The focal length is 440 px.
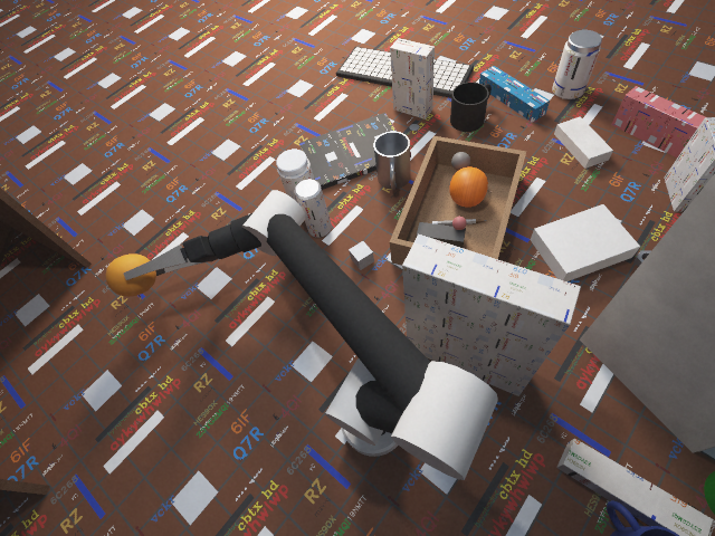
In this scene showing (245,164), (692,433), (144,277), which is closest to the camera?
(692,433)

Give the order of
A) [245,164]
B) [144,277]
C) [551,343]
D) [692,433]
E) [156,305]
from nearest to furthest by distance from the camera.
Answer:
1. [551,343]
2. [692,433]
3. [144,277]
4. [156,305]
5. [245,164]

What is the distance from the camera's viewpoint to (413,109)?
1.10 meters

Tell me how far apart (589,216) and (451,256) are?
0.46 meters

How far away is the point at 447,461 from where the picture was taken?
16.06 inches

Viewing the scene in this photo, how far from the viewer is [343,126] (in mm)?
1132

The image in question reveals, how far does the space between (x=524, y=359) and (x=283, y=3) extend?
144.9cm

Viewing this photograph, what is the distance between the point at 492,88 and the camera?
111.1 centimetres

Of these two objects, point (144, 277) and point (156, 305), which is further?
point (156, 305)

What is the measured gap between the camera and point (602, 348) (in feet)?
2.36

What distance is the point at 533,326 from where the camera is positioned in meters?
0.52

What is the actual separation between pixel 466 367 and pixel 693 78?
963 millimetres

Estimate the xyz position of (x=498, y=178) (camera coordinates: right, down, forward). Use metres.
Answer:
(0.317, -0.202, 0.977)

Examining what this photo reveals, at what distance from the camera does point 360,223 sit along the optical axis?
0.96 metres

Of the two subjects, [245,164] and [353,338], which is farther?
[245,164]

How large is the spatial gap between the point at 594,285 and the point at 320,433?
0.57 metres

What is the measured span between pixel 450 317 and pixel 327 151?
618 millimetres

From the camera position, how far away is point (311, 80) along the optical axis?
1250 millimetres

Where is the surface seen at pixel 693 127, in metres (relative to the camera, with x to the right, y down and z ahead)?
(0.683, -0.285, 0.885)

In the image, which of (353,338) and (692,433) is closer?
(353,338)

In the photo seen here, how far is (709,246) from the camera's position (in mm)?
459

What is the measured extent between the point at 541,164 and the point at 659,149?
10.14 inches

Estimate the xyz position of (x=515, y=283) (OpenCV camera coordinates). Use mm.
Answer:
(187, 18, 515)
